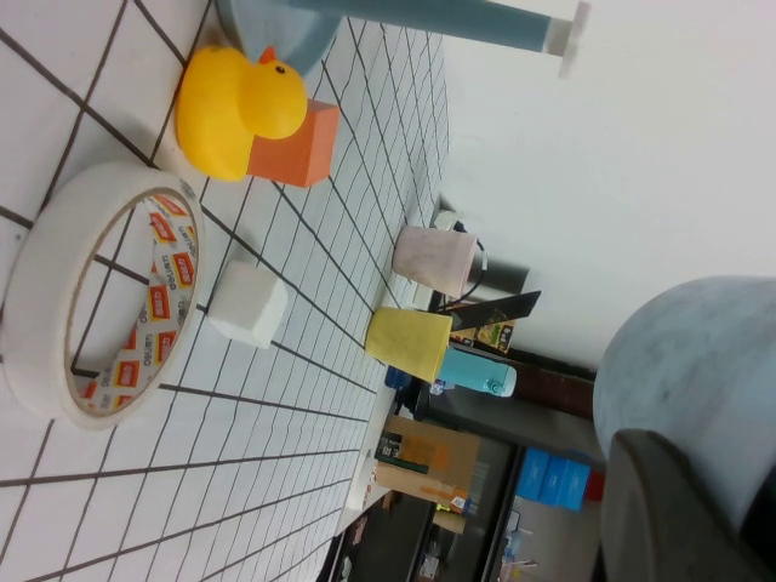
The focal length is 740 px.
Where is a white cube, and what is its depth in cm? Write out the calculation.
Position in the image: (249, 303)
Edges: (237, 340), (261, 268)
Span in the image = sqrt((261 - 237)**2 + (340 - 268)**2) = 76 px
Physical span ~ 3.9 cm
Distance = focal length * physical span / span in the image = 740 * 3.9 / 76 = 38.0 cm
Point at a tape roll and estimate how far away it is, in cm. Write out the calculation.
Position in the image: (70, 229)
Edges: (66, 417), (140, 166)
Span in the image = sqrt((140 - 66)**2 + (417 - 166)**2) = 262 px
Physical span ~ 8.6 cm
Distance = focal length * physical span / span in the image = 740 * 8.6 / 262 = 24.3 cm
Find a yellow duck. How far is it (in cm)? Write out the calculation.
Position in the image: (235, 100)
Edges: (184, 153), (277, 61)
Span in the image = sqrt((277 - 184)**2 + (153 - 61)**2) = 131 px
Physical span ~ 5.1 cm
Distance = focal length * physical span / span in the image = 740 * 5.1 / 131 = 28.8 cm
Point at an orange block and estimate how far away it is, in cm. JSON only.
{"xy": [297, 160], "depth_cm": 34.5}
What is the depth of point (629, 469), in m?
0.097
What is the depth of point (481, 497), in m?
2.433
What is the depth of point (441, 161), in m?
1.049
